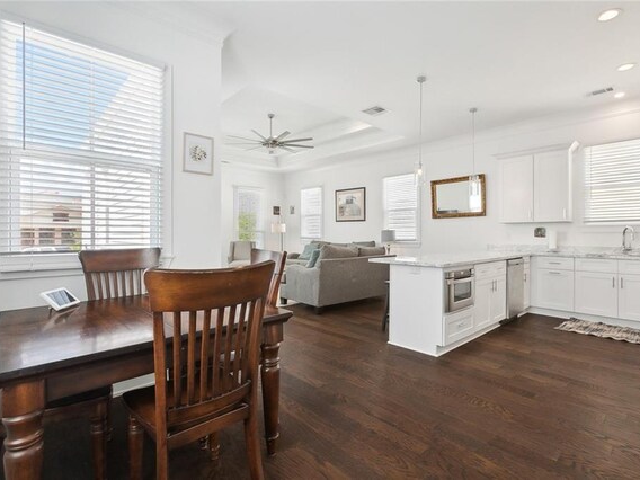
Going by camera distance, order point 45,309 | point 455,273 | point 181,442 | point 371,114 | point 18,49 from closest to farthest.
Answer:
1. point 181,442
2. point 45,309
3. point 18,49
4. point 455,273
5. point 371,114

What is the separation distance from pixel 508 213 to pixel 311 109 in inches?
141

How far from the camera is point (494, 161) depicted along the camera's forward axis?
5.56 metres

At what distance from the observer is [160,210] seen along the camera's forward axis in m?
2.73

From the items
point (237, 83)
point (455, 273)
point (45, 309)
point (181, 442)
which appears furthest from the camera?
point (237, 83)

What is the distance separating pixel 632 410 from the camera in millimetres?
2168

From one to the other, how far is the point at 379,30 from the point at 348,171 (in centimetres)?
503

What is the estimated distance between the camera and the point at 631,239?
428 centimetres

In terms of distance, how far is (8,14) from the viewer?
2.17 meters

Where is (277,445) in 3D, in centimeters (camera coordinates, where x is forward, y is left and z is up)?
(189, 23, -113)

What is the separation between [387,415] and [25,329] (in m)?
1.96

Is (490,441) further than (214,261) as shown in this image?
No

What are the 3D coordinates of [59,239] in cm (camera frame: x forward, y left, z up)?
(235, 174, 0)

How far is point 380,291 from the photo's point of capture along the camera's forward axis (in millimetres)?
5793

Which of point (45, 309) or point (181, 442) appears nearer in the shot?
point (181, 442)

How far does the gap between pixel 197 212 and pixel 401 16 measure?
7.61ft

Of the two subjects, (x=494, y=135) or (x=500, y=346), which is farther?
(x=494, y=135)

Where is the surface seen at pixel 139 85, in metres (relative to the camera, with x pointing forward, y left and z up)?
(2.64, 1.37, 1.17)

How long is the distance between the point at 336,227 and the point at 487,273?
15.4 ft

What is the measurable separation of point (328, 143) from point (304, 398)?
5.89 m

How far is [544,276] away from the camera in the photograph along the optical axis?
467cm

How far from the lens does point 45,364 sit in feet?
3.63

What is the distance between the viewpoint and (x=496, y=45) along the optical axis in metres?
3.11
